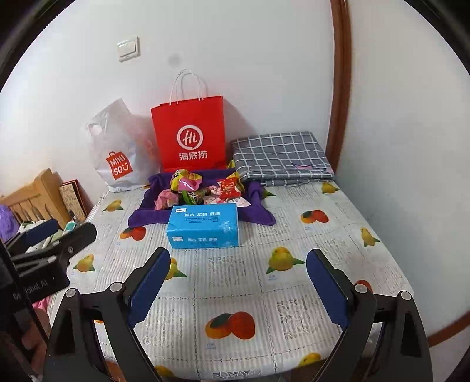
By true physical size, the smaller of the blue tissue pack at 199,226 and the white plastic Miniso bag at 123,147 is the blue tissue pack.
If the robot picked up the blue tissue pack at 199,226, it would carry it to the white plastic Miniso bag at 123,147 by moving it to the left in the frame.
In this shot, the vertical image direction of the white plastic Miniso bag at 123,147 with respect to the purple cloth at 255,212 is up.
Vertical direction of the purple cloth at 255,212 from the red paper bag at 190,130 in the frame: down
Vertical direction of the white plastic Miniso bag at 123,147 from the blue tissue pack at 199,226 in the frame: up
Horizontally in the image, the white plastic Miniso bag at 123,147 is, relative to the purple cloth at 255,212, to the left.
